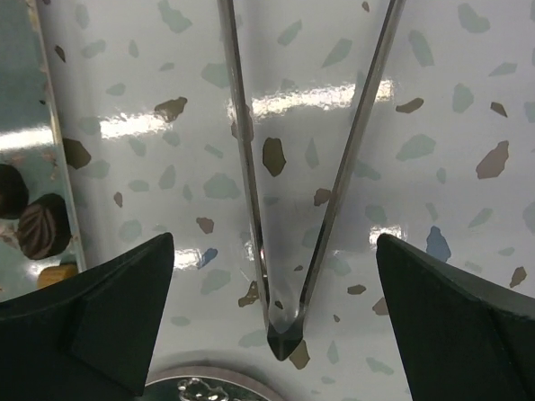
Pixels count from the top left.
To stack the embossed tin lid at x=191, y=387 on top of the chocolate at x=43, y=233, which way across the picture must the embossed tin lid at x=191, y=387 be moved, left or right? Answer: left
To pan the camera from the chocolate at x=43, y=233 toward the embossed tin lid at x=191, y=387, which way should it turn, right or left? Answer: right
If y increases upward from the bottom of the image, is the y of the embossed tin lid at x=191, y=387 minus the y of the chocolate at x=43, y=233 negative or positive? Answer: negative
